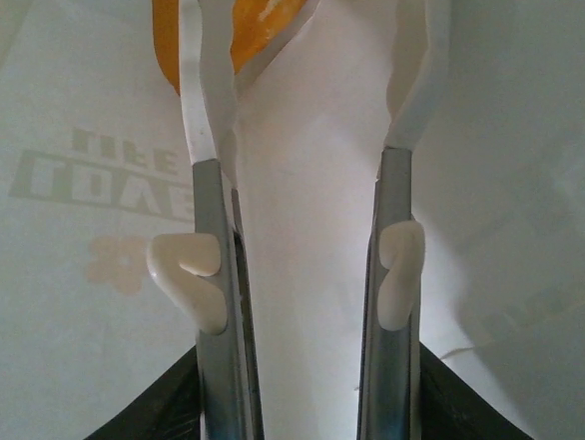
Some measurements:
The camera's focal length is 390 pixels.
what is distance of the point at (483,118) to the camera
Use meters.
0.132 meters
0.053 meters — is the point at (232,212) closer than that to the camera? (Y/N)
N
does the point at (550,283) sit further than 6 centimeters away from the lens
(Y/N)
Y
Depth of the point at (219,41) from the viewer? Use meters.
0.114 meters
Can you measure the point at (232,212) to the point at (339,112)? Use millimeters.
108 millimeters
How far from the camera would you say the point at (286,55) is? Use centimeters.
20.9 centimeters
